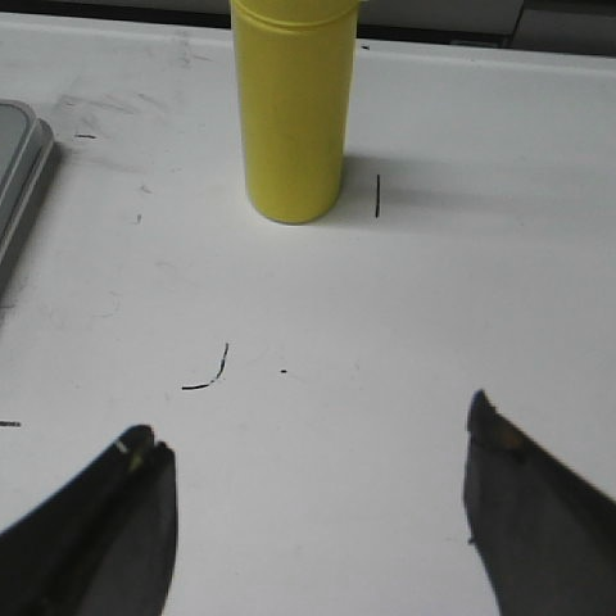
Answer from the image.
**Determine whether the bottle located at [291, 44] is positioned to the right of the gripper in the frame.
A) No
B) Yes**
A) No

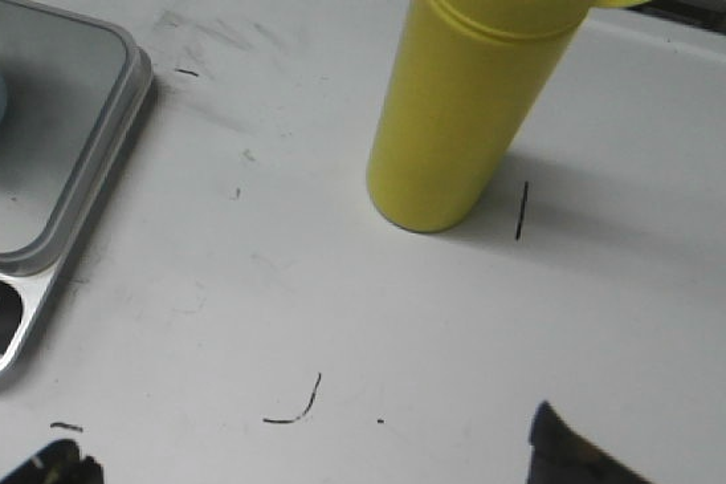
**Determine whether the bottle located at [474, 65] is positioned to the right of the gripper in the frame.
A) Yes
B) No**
A) Yes

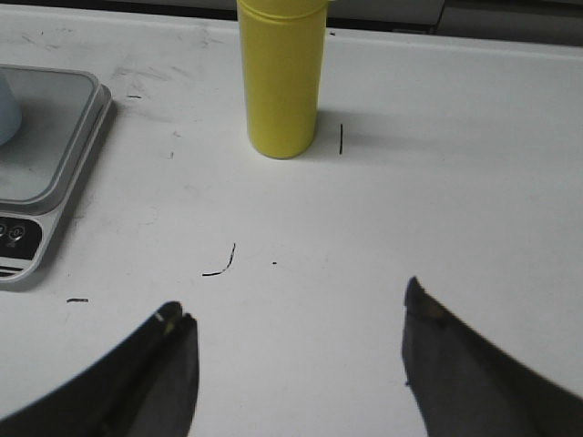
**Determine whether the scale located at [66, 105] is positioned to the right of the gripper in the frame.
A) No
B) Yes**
A) No

